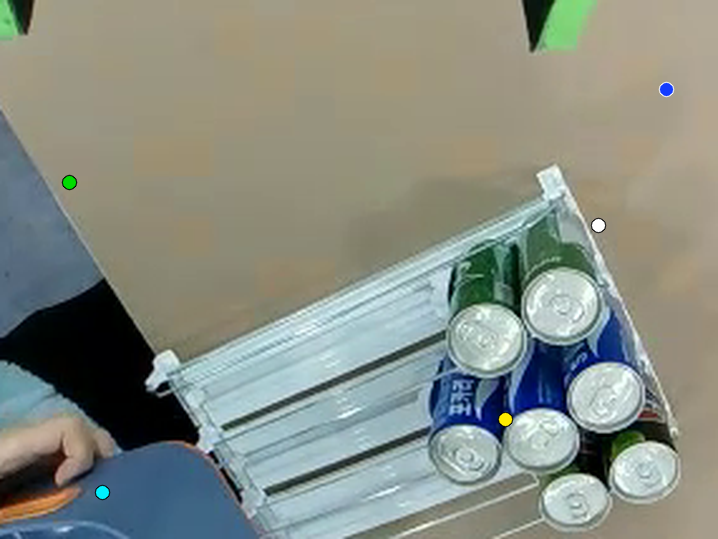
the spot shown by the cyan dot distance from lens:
0.478 meters
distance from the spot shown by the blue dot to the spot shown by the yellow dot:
0.269 meters
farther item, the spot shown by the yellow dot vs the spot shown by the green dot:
the spot shown by the green dot
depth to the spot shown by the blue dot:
0.639 meters
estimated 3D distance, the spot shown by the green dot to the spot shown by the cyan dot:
0.330 meters
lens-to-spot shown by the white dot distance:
0.682 meters
